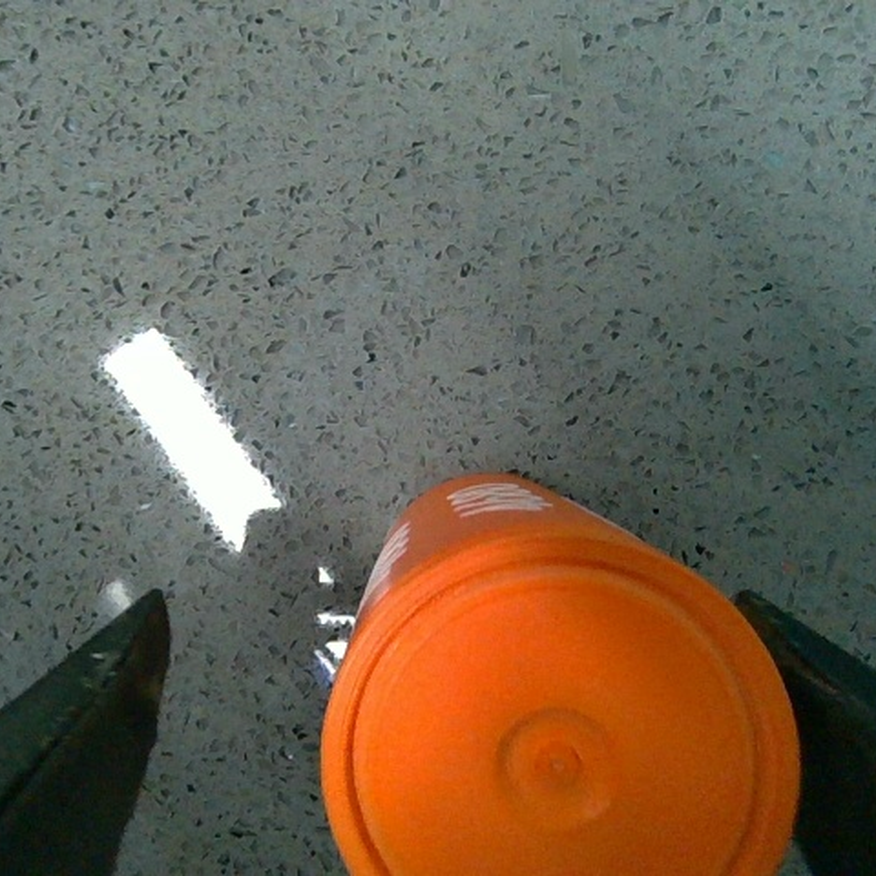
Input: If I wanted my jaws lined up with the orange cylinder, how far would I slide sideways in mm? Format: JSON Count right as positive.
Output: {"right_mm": 8}
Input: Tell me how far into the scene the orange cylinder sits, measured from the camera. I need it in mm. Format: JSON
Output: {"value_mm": 66}
